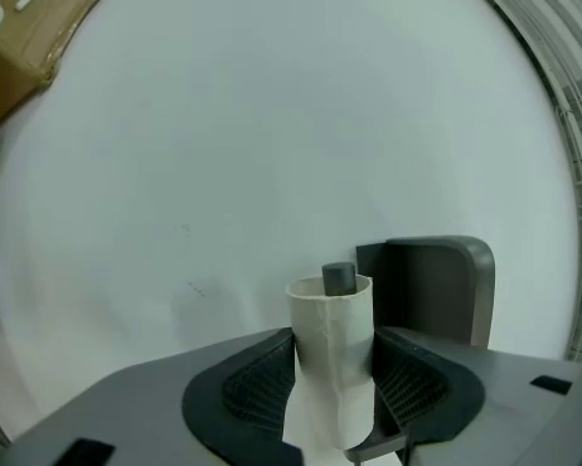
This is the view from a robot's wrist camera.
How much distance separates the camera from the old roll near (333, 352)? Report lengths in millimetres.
I'd estimate 78mm.

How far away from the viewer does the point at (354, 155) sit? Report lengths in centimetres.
That's 18cm.

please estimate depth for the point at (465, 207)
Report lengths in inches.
Maybe 8in.

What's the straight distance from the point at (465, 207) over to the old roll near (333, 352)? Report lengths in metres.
I'd say 0.27m.

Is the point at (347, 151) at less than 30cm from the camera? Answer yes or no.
Yes

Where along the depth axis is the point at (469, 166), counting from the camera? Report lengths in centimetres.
20cm or so.

